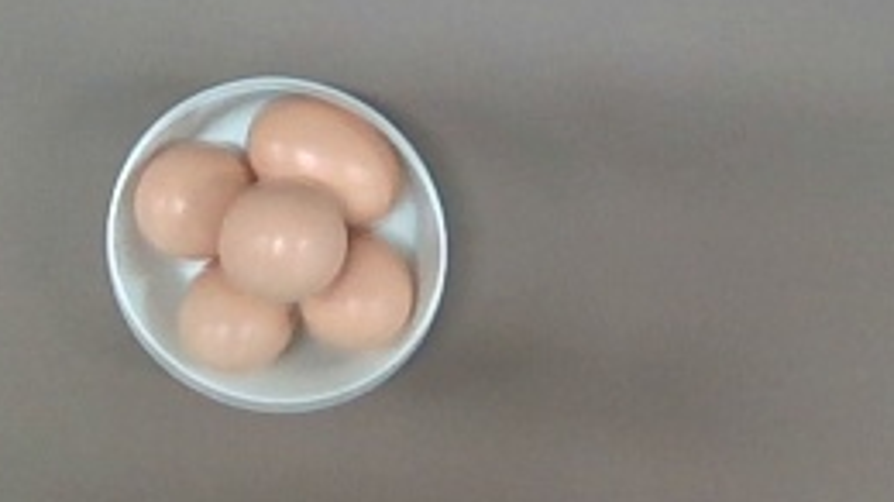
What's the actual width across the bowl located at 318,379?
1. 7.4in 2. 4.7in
2
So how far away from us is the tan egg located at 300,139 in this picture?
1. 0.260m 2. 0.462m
2
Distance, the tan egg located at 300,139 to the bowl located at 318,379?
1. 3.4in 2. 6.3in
1
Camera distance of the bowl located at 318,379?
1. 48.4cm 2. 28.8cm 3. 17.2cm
1
